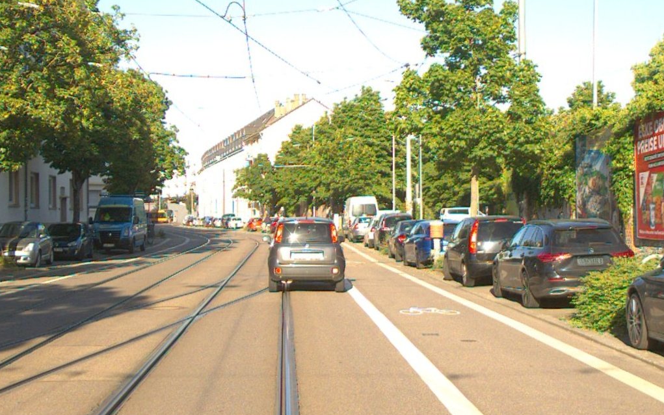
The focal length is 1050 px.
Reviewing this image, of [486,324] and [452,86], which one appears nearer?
[486,324]

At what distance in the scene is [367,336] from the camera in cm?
1362

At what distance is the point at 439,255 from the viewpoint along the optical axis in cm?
3069

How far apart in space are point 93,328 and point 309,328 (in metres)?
3.06

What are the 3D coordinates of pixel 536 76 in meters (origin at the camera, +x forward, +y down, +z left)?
(29.38, -3.48, -5.71)

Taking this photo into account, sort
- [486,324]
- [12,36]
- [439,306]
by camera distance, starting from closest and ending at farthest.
[486,324] → [439,306] → [12,36]

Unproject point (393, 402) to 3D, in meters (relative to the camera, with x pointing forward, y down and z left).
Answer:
(8.86, 1.57, -0.52)

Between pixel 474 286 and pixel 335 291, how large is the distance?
3389 millimetres

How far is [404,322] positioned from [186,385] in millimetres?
6172

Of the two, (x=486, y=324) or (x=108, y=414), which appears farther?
(x=486, y=324)

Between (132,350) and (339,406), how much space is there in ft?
14.7

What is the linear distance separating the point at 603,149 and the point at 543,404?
55.0ft

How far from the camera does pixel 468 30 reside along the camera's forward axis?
1098 inches

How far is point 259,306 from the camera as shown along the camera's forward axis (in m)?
18.2

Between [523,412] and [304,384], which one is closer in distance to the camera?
[523,412]

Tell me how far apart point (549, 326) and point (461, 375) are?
4860 mm

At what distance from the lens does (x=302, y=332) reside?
14.0m

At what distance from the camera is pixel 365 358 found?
1157cm

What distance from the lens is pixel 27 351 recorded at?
40.7 ft

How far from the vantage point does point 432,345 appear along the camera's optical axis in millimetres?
12729

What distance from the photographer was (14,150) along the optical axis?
32.6 metres

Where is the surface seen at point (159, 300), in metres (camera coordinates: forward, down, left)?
(19.85, 1.68, 3.27)

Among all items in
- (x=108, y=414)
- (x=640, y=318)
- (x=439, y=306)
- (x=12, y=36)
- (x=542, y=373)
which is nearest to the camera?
(x=108, y=414)
